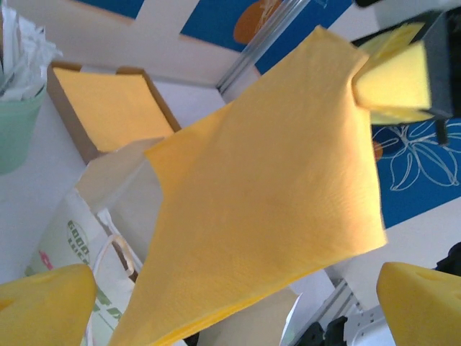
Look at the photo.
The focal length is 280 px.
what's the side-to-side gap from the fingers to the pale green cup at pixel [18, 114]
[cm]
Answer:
Left 25.7cm
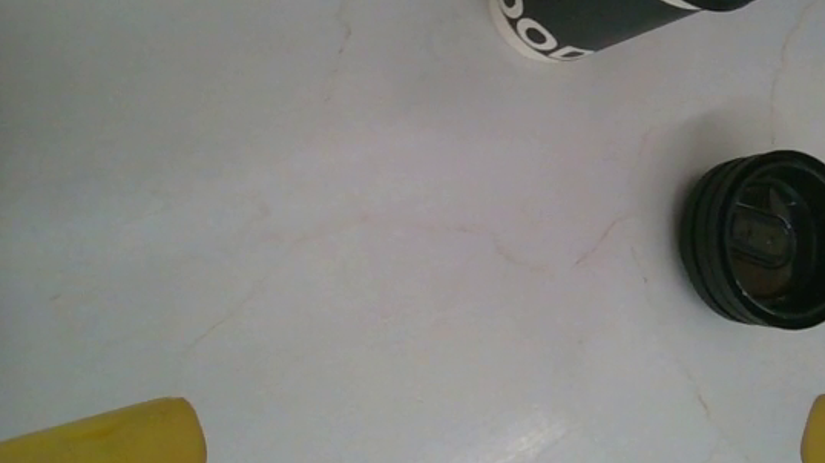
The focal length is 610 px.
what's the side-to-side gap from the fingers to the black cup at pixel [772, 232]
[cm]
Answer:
Right 14.5cm
